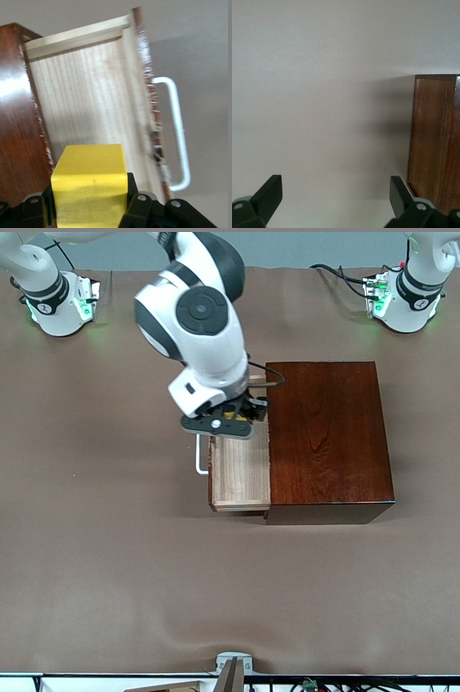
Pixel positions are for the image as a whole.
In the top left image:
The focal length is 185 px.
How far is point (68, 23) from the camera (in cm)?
38.3
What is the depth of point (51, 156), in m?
0.21
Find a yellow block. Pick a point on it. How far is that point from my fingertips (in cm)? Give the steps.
Where the fingertips would meet: at (93, 181), depth ≈ 16.4 cm
Yellow block: at (89, 187), depth ≈ 12.0 cm
Forward = object depth − fingertip depth = 12.0 − 16.4 = -4.4 cm
Right of the fingertips ≈ 0.0 cm
Down from the fingertips ≈ -1.2 cm
Distance = √(forward² + right² + down²) = √((-4.4)² + 0.0² + (-1.2)²) = 4.6 cm
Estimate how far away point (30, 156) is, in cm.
21.1
